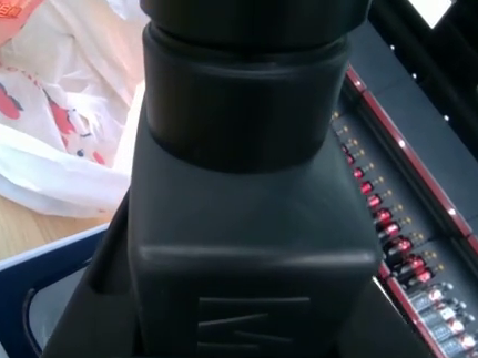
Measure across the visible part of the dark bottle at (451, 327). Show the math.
Physical size ≈ 19.6 cm
Endpoints: (433, 335), (474, 318)
Size in pixels = √((474 - 433)² + (335 - 318)²) = 44 px
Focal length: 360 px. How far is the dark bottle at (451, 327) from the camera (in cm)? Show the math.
Depth = focal length × physical size / size in pixels = 360 × 19.6 / 44 = 160.4 cm
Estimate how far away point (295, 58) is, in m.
0.053
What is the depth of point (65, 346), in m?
0.069
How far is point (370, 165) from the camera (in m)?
1.820
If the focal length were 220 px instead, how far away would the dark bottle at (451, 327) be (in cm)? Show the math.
Depth = focal length × physical size / size in pixels = 220 × 19.6 / 44 = 98.0 cm
